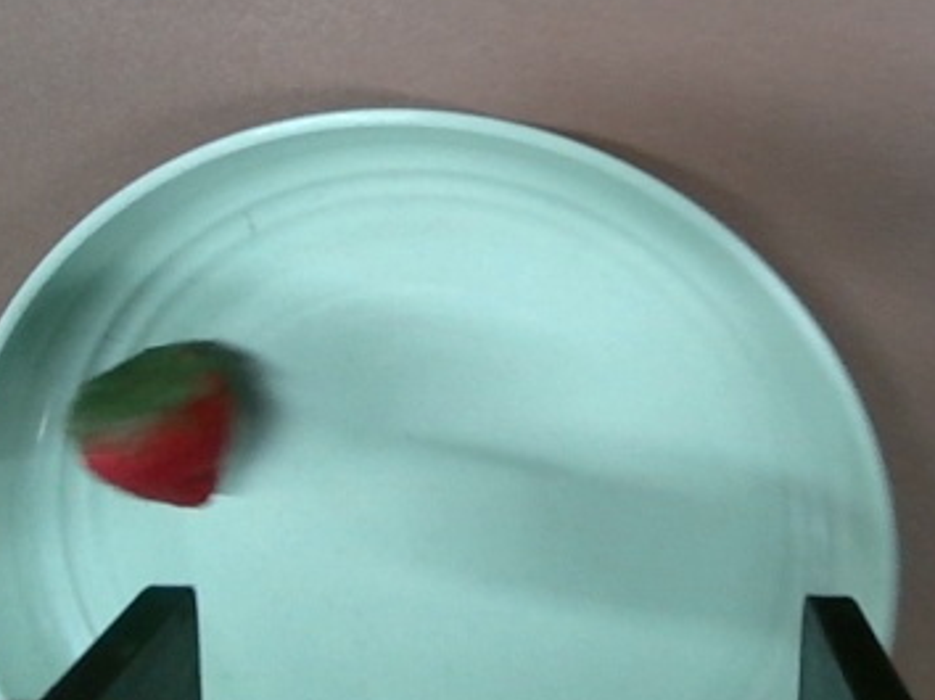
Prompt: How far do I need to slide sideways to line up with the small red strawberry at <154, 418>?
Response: 7.4 centimetres left, approximately.

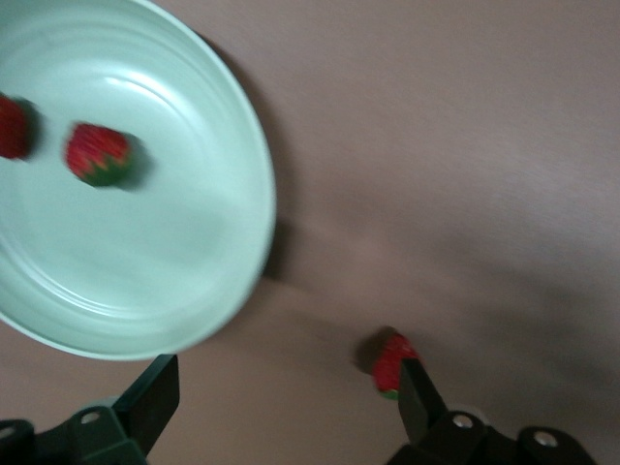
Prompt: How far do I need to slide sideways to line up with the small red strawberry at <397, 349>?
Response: 6.1 centimetres right, approximately.

